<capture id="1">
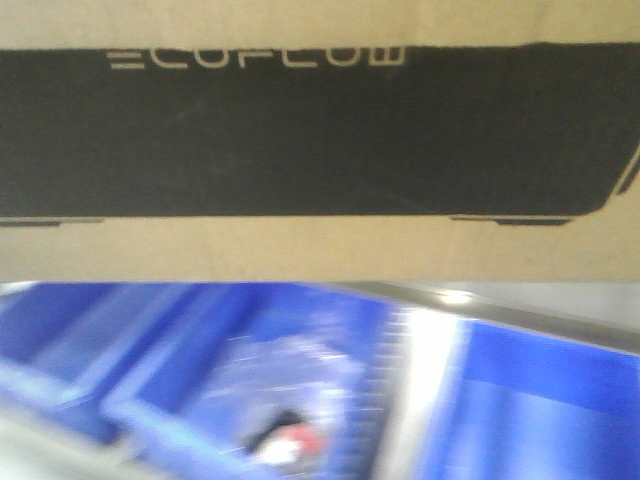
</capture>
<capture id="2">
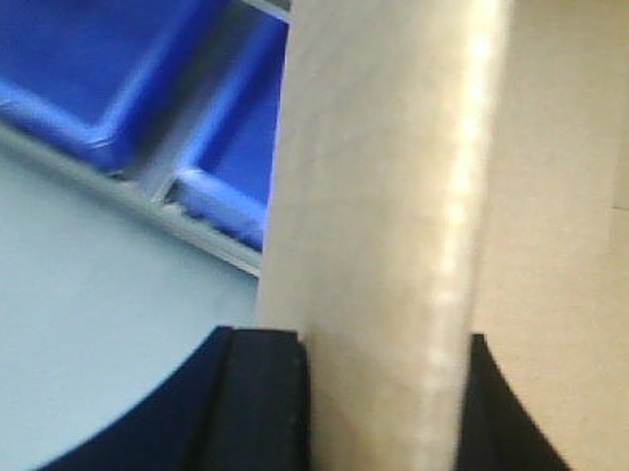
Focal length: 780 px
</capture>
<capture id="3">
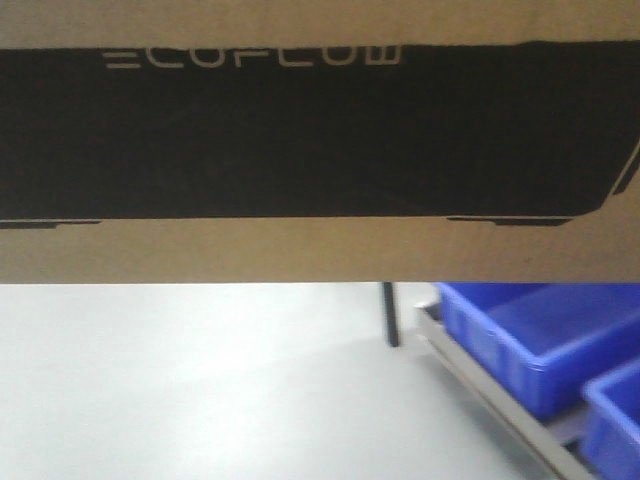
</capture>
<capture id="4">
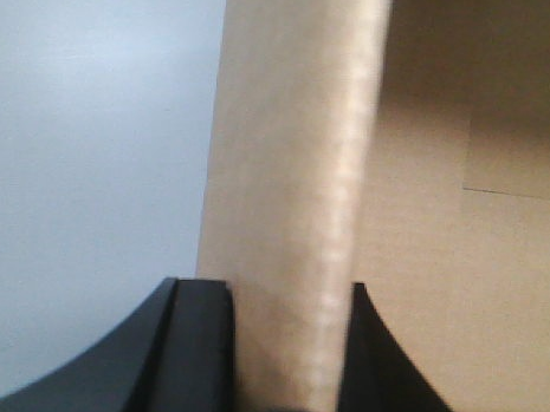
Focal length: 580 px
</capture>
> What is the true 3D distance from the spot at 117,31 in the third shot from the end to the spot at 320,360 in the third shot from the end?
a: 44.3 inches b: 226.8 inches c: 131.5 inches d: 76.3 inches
a
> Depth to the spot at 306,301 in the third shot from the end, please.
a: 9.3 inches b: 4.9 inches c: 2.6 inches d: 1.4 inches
b
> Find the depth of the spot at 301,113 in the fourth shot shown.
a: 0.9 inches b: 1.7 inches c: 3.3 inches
c
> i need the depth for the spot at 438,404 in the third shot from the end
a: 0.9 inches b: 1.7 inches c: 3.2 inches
c
